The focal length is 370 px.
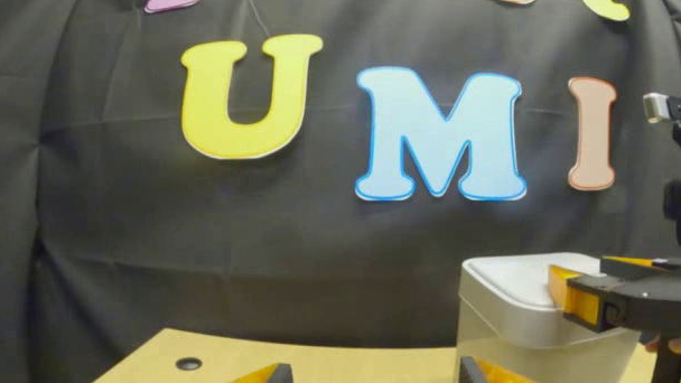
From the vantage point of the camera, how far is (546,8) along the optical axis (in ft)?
2.30

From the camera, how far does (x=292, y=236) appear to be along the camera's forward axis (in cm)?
76.1

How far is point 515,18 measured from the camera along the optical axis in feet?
2.38

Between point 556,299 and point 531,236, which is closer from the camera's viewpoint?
point 556,299

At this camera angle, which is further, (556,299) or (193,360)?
(193,360)

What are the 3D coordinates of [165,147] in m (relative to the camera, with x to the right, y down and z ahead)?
(-0.414, -0.123, 0.769)

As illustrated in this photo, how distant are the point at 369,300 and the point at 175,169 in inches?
21.99

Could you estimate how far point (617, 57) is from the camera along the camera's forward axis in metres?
0.69

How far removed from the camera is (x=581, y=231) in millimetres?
709

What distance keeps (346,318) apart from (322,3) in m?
0.85

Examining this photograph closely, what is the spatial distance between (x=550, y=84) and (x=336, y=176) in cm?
56.0

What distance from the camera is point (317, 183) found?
2.495 ft

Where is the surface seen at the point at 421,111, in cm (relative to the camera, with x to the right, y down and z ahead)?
(17.2, -19.8, 73.9)

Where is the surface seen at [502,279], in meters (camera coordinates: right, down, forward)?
(0.191, 0.117, 0.381)

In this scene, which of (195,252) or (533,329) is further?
(195,252)

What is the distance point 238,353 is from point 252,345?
5.0 cm

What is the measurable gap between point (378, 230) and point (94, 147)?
2.501 feet

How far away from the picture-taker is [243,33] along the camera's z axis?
0.77 metres

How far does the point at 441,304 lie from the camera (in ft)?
2.48

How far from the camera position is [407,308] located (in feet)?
2.49

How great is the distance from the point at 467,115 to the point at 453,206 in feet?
0.75
